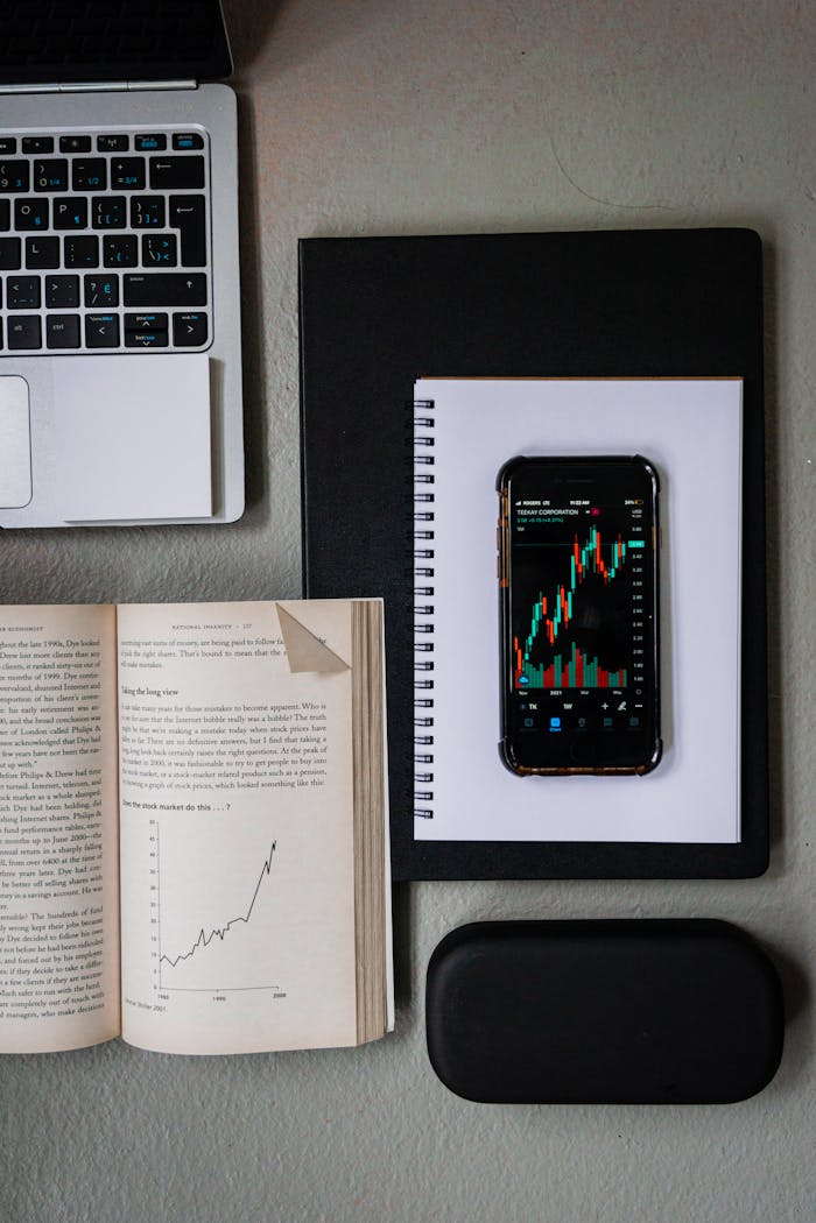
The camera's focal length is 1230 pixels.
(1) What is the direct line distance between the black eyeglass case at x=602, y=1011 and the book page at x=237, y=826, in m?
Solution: 0.187 m
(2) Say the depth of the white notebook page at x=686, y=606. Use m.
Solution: 0.565 m
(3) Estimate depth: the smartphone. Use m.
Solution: 0.560 m
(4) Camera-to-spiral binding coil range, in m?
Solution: 0.567 m
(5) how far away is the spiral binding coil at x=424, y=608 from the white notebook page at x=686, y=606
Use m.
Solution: 0.119 m
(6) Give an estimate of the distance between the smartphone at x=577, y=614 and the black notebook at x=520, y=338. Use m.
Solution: 0.129 m
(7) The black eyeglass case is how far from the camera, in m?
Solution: 0.563 m
